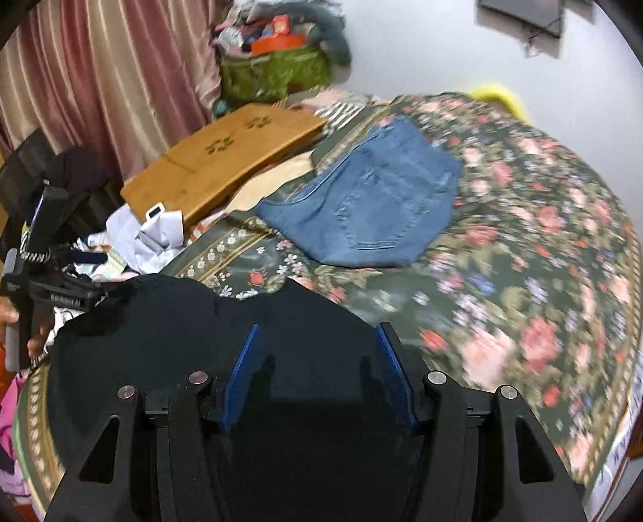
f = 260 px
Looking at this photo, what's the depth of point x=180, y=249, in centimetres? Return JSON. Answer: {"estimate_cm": 43.4}
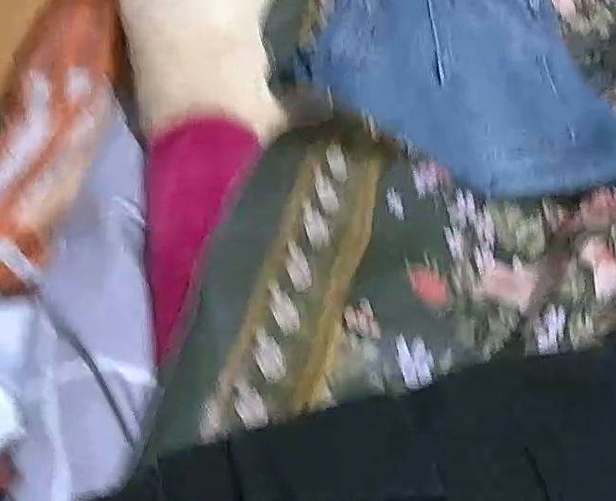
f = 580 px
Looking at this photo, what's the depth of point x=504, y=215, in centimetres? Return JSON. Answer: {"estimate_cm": 31.4}
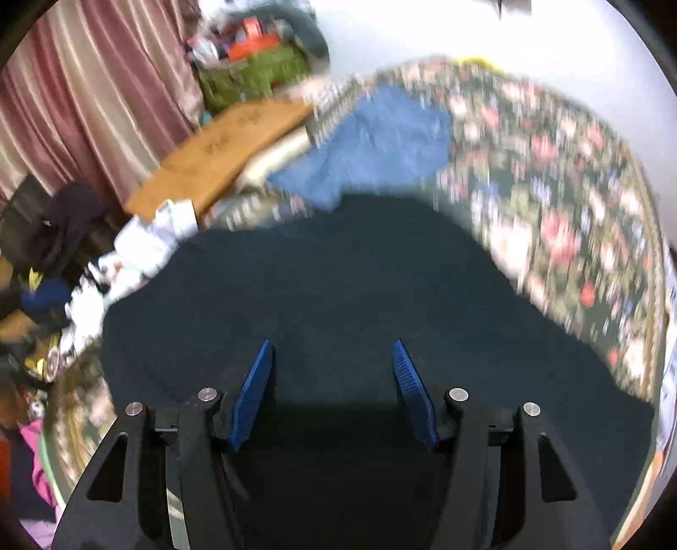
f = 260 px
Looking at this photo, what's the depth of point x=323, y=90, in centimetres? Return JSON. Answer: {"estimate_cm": 72.2}
